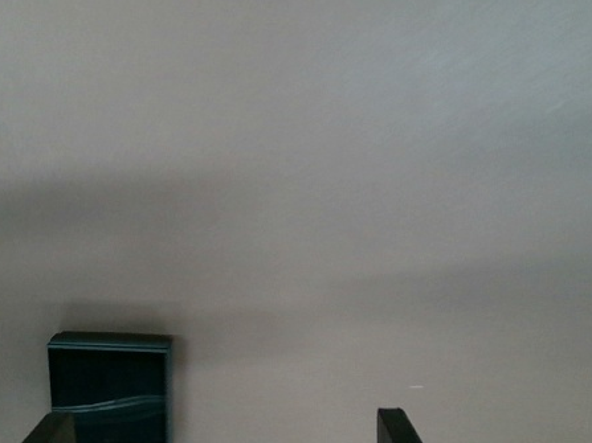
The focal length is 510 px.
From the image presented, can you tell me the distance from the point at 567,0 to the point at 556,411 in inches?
9.62

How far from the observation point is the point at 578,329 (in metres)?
0.321

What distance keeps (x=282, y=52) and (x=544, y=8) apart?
14.4 centimetres

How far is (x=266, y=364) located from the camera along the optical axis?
1.034ft

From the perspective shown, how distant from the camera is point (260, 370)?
0.316m

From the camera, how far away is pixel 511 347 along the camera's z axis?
1.054 feet

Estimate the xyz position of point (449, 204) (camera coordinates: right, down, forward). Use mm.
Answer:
(88, -10, 304)

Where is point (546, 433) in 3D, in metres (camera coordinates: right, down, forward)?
(0.159, 0.135, 0.333)

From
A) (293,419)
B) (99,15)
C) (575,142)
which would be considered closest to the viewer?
(99,15)

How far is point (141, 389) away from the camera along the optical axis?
29.3 centimetres

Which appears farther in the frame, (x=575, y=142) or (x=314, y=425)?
(x=314, y=425)

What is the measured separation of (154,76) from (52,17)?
6.4cm

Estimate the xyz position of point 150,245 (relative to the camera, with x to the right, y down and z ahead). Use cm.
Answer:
(-8.7, 1.4, 29.9)

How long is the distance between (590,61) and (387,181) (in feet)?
0.418

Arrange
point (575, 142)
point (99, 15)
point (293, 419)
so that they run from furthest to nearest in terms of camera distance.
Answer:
point (293, 419)
point (575, 142)
point (99, 15)

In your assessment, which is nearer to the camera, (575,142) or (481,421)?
(575,142)

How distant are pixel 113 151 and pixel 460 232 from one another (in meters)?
0.207

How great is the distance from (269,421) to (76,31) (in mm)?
259

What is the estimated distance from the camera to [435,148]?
0.976ft

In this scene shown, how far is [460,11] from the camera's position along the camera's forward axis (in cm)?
28.6

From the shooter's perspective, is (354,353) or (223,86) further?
(354,353)

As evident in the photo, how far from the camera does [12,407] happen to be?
30.9 centimetres

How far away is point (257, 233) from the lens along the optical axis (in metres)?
0.301
